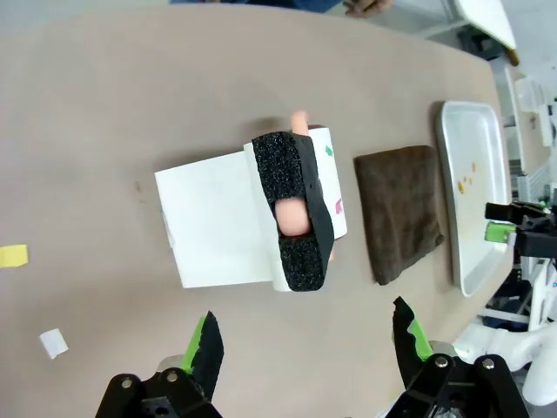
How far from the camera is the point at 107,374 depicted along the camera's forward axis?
226 mm

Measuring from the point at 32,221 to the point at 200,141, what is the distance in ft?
0.531

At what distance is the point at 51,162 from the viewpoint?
0.204 metres

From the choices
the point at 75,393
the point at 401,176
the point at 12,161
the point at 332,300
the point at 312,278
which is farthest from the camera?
the point at 401,176

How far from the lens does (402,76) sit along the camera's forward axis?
430 mm

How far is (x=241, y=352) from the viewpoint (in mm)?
297

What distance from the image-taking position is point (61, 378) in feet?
0.665

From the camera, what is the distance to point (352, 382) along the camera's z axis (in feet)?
1.264

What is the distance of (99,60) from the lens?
217 millimetres

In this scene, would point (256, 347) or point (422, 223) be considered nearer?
point (256, 347)

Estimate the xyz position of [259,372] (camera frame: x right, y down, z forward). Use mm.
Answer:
(-20, 169, 308)

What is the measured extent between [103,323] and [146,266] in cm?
6.4

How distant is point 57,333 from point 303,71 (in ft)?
1.171

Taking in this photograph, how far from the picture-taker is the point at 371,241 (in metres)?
0.384

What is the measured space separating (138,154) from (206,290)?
13.4 centimetres

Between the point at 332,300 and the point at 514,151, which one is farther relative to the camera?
the point at 514,151

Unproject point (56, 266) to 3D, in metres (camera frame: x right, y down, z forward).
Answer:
(-0.178, 0.043, 0.207)

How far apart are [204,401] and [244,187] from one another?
0.168 metres

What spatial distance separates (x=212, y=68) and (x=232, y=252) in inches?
6.81

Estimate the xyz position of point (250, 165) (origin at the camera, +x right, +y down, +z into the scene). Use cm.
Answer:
(-2.0, -3.3, 21.6)

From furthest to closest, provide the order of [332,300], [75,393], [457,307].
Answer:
[457,307] > [332,300] > [75,393]

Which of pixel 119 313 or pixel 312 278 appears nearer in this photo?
pixel 312 278

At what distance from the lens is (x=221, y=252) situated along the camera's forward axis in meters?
0.246
